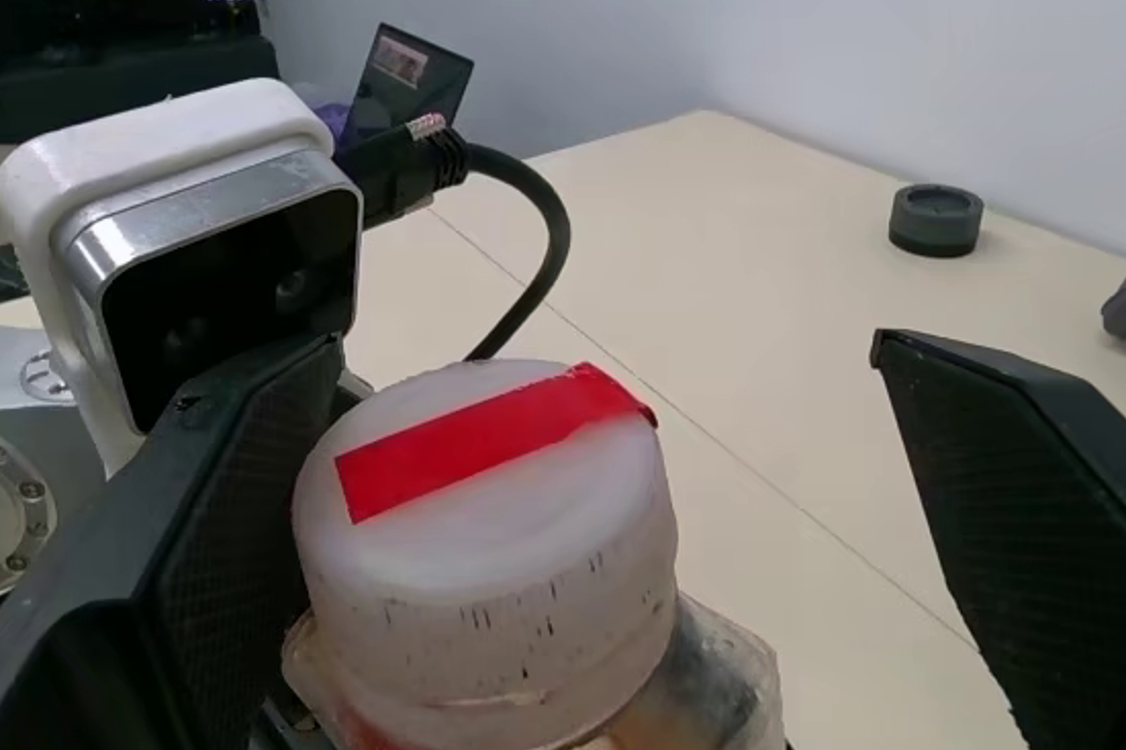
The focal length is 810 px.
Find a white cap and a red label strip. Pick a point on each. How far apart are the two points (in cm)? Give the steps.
White cap: at (493, 616), depth ≈ 7.4 cm
Red label strip: at (407, 464), depth ≈ 8.8 cm
Gap across the image ≈ 1.5 cm
Depth gap = 8.8 - 7.4 = 1.4 cm
Total distance = sqrt(gap across the image^2 + depth gap^2) = sqrt(1.5^2 + 1.4^2) = 2.1 cm
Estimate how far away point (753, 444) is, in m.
0.430
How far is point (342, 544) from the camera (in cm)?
8.1
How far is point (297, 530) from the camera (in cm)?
7.7
